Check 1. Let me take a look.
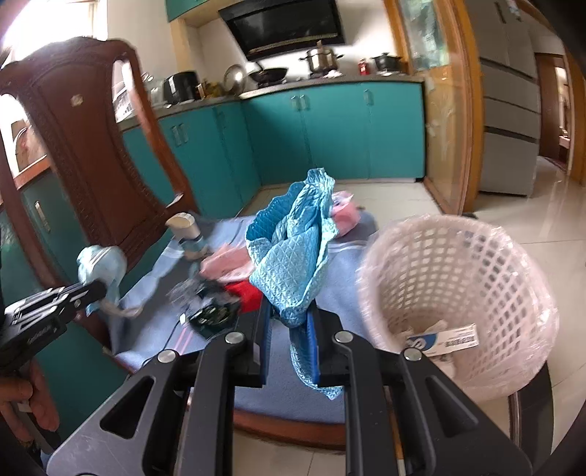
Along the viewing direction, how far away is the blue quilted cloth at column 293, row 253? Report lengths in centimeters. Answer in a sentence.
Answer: The z-distance from the camera to the blue quilted cloth at column 293, row 253 is 10.8 centimetres.
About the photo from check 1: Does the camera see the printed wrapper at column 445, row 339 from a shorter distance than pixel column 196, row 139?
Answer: Yes.
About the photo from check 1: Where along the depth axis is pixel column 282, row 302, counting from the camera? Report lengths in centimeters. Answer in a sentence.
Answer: The distance from the camera to pixel column 282, row 302 comes out to 9.9 centimetres.
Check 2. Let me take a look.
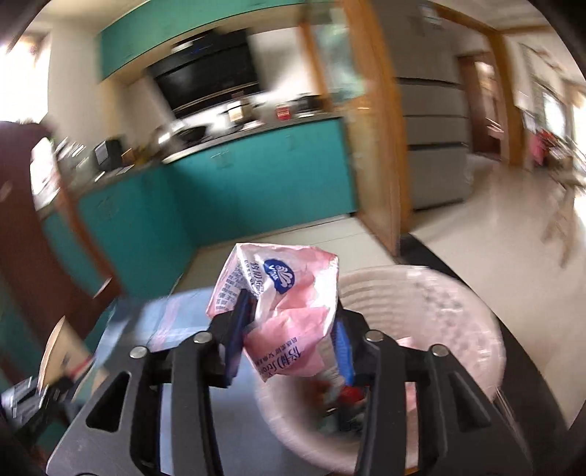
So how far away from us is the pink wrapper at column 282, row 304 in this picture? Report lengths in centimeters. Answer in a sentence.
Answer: The scene depth at the pink wrapper at column 282, row 304 is 10.3 centimetres.
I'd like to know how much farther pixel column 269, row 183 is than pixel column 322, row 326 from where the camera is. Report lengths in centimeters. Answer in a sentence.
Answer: Compared with pixel column 322, row 326, pixel column 269, row 183 is farther from the lens by 148.0 centimetres.
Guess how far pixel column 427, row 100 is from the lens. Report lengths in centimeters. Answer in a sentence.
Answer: From where the picture was taken, pixel column 427, row 100 is about 118.2 centimetres away.
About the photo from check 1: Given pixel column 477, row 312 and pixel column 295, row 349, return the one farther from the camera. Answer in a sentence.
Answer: Between pixel column 477, row 312 and pixel column 295, row 349, the more distant from the lens is pixel column 477, row 312.
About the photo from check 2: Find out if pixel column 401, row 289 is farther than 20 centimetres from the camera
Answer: Yes.
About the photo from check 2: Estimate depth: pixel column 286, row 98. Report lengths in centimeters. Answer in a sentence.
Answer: Along the camera's viewing axis, pixel column 286, row 98 is 175.2 centimetres out.
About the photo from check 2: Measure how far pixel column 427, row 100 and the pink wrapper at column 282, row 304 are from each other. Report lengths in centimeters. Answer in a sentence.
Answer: The pink wrapper at column 282, row 304 lies at a distance from pixel column 427, row 100 of about 179.2 centimetres.
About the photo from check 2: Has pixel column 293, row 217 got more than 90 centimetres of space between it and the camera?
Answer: Yes.
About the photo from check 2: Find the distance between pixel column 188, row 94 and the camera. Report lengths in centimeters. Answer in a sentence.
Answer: The scene depth at pixel column 188, row 94 is 153.8 centimetres.
